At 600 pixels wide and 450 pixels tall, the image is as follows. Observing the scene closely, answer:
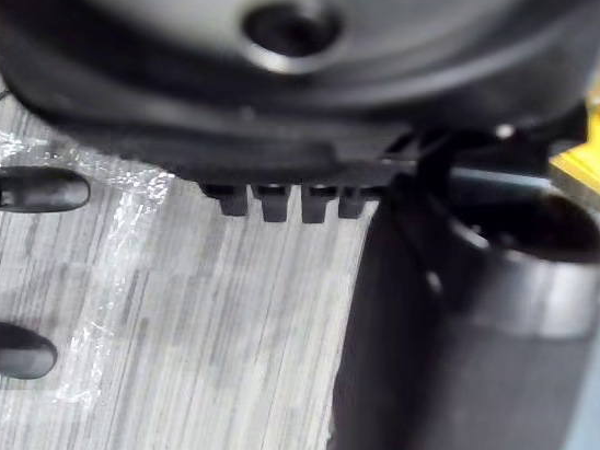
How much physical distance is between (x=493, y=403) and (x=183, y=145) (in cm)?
6.5

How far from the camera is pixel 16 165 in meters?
0.50

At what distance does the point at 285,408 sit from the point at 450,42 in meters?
0.86

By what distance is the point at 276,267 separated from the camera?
686 mm

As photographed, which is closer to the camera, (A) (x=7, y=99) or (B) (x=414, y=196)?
(B) (x=414, y=196)

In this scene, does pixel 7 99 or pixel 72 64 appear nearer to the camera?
pixel 72 64

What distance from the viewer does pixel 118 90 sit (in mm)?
49

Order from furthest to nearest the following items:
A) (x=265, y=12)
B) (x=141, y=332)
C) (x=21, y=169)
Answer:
(x=141, y=332) > (x=21, y=169) > (x=265, y=12)

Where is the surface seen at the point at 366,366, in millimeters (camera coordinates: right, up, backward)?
(12, -26, -60)

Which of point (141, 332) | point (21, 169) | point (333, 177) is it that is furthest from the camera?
point (141, 332)

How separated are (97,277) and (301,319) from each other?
0.42 meters

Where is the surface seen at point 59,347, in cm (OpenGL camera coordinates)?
(-40.5, -20.7, -54.5)

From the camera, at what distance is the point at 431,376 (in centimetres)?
4.8

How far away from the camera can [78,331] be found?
55.4 cm

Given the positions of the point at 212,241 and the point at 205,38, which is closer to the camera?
the point at 205,38

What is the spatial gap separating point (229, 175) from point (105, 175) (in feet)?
1.80

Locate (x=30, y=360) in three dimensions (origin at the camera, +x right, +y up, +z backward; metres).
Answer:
(-0.391, -0.197, -0.467)

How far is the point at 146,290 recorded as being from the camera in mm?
584

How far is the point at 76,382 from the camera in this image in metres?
0.56

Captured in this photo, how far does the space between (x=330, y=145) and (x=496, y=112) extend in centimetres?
2.6

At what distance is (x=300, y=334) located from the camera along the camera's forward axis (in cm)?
74.9

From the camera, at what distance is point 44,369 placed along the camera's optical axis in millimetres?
481
